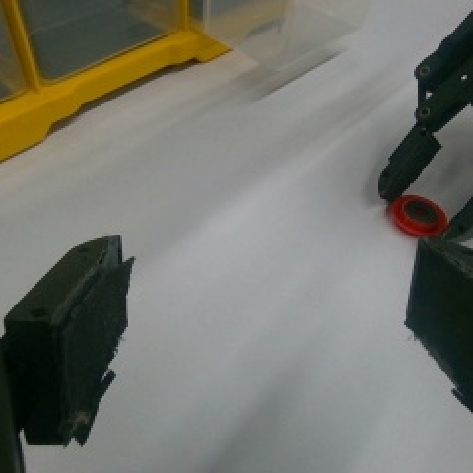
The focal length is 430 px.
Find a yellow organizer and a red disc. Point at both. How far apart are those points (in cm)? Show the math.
Yellow organizer: at (8, 52), depth ~ 23.3 cm
Red disc: at (420, 219), depth ~ 22.6 cm
Offset in the image plane ~ 24.2 cm
Depth offset = 23.3 - 22.6 = 0.7 cm
Distance = sqrt(offset in the image plane**2 + depth offset**2) = sqrt(24.2**2 + 0.7**2) = 24.2 cm
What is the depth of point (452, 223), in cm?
20.6
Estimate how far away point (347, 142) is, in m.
0.279
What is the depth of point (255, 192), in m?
0.243
